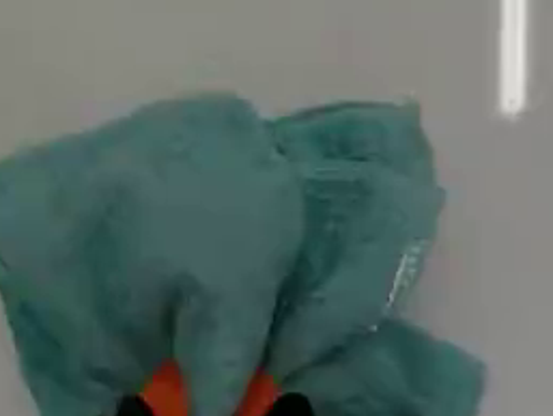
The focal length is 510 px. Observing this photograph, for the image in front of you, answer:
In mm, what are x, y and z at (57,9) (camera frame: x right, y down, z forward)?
(-100, -89, 238)

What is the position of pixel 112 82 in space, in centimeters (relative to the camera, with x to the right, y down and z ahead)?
(-7.3, -5.4, 23.0)

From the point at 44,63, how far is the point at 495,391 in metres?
0.237

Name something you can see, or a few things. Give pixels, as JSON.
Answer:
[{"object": "green towel", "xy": [145, 216]}]

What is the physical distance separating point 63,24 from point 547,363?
9.97 inches

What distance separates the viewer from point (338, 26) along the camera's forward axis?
0.820 ft

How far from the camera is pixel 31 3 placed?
0.237 meters

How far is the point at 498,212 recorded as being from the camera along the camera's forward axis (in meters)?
0.233

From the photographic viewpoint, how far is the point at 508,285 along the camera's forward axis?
22.4 centimetres

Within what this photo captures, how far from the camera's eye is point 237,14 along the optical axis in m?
0.246

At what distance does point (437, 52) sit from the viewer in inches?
9.90

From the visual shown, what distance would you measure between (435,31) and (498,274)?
0.111 meters

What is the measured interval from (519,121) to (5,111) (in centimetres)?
22.5

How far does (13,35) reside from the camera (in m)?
0.232

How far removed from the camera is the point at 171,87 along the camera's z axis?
0.763 ft
